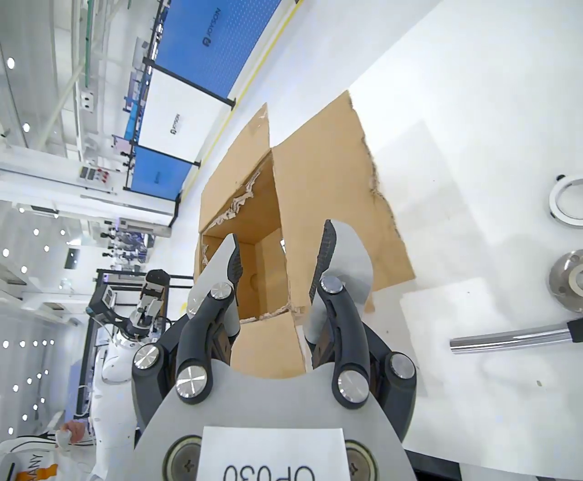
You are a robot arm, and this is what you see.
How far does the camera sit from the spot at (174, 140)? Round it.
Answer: 3.5 m
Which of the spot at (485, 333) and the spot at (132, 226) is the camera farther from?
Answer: The spot at (132, 226)
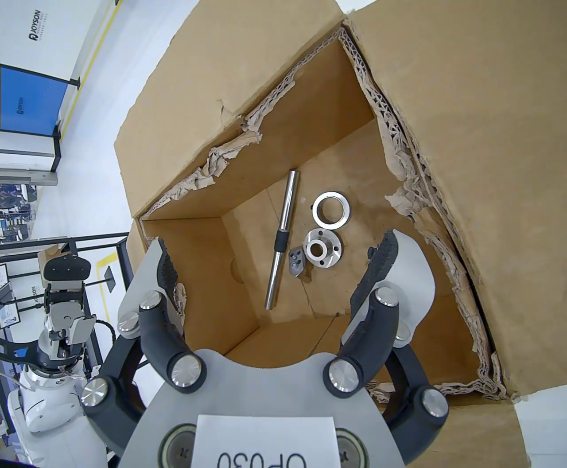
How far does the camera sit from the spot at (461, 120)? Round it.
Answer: 0.1 m
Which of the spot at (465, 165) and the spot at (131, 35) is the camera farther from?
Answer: The spot at (131, 35)
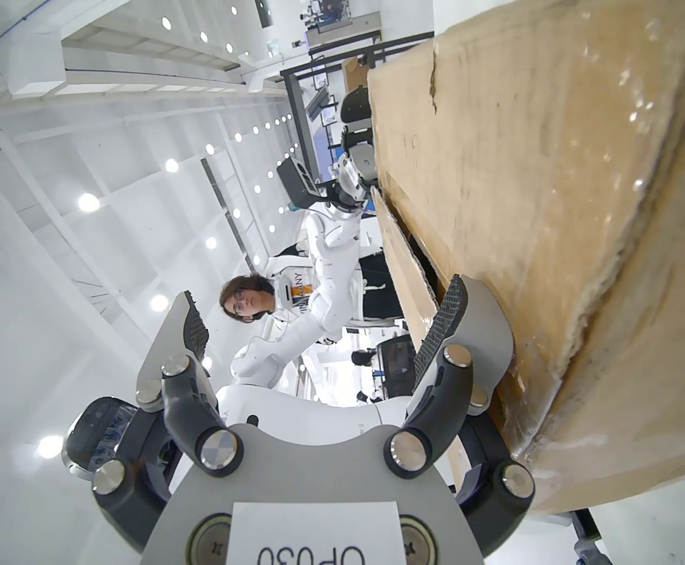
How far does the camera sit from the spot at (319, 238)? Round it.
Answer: 0.5 m
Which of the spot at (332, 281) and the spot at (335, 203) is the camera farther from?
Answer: The spot at (332, 281)
